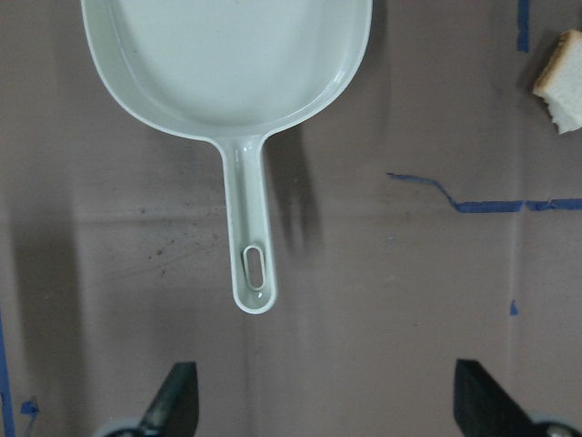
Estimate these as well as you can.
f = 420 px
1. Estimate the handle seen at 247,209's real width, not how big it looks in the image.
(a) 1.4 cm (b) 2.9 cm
(b)
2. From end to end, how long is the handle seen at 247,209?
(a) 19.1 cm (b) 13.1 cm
(b)
